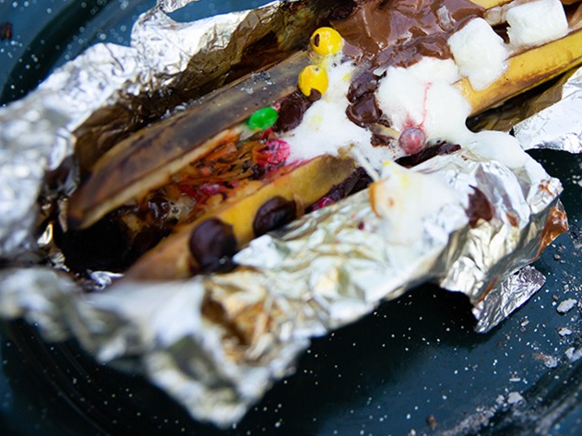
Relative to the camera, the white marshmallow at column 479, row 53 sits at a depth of 11.6 inches.
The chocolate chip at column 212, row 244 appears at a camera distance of 10.3 inches.
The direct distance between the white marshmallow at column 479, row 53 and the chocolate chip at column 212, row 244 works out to 3.4 inches.
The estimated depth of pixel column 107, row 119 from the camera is 10.8 inches.
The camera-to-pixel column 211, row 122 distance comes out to 10.8 inches.
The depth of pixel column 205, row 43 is 11.4 inches.
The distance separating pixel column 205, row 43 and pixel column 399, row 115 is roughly 2.1 inches.
